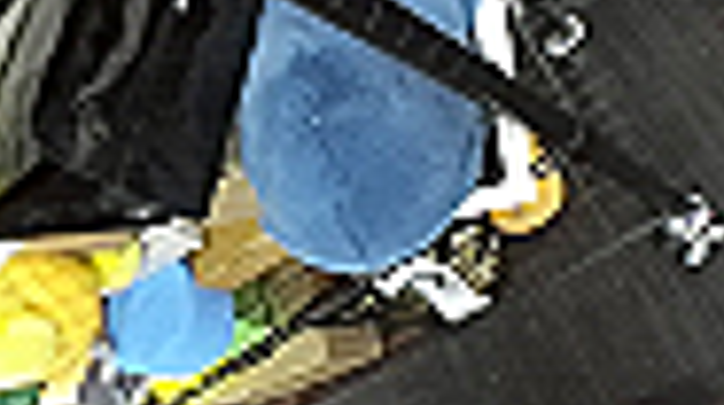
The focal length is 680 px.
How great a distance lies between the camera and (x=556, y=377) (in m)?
1.094

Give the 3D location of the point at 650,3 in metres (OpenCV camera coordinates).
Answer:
(0.477, -0.329, 1.107)

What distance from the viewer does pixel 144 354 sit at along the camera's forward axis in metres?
0.662

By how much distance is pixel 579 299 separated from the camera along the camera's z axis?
109.3 cm

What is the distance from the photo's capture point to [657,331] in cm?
102.0

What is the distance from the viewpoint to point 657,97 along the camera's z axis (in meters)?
1.075

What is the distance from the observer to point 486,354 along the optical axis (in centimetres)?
116.8

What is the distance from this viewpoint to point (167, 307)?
0.665 metres

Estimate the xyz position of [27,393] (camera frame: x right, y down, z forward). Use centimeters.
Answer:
(-29.5, 16.8, 60.6)

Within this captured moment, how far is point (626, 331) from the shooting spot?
104.5cm

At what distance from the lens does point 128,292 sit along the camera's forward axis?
701 mm

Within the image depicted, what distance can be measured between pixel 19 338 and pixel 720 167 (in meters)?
0.942

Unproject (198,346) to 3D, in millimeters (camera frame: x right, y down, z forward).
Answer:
(-158, 139, 666)

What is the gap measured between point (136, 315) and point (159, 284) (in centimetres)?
4.0

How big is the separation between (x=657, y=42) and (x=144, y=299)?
2.897ft
